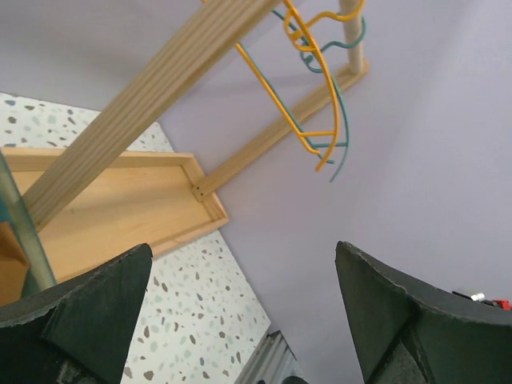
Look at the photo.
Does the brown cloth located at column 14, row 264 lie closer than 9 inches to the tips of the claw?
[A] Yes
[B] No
B
